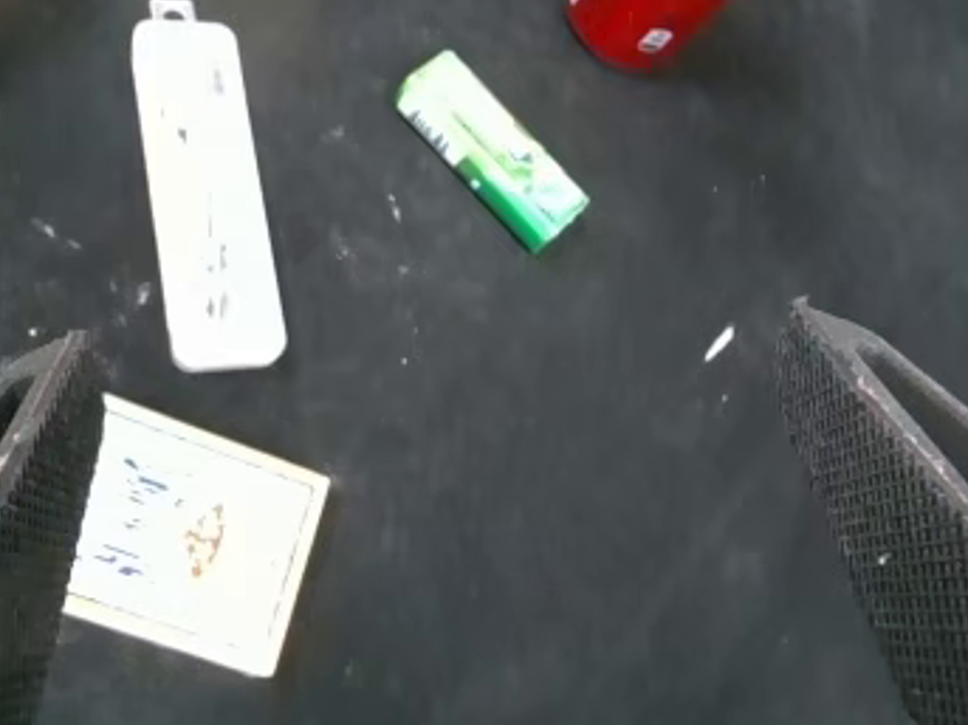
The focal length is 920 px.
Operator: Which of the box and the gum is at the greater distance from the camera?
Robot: the gum
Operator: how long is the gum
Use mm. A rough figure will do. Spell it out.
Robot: eighty-two millimetres
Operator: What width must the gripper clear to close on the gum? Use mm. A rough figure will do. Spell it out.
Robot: thirty-one millimetres
